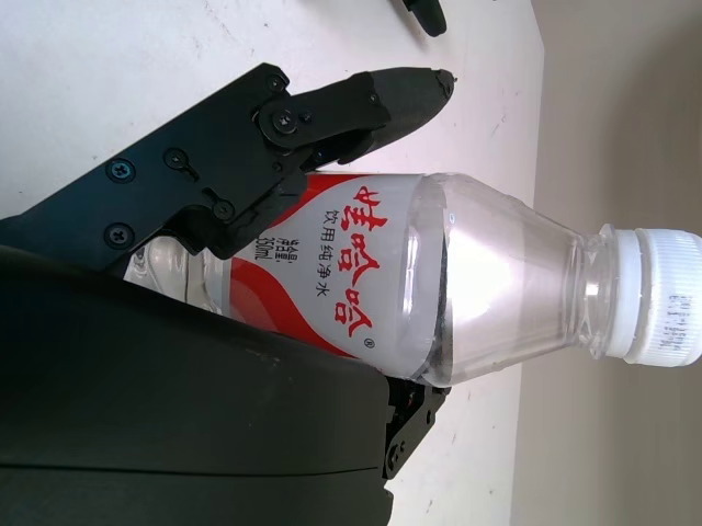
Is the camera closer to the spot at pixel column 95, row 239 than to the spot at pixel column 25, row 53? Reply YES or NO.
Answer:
YES
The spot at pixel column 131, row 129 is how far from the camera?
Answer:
Roughly 16.9 cm
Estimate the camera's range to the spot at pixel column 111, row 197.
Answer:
Roughly 6.6 cm
